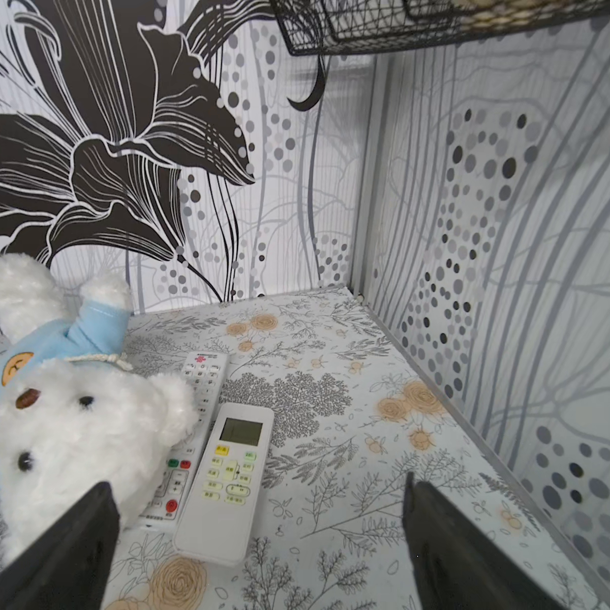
Q1. The blue shirt at pixel column 36, row 344 — how far ahead of the fingertips along the approach axis, in cm? Tell me briefly.
A1. Around 18.3 cm forward.

Q2. Camera view: the blue shirt at pixel column 36, row 344 left or right of the gripper? Tell me briefly.
A2. Left, I think.

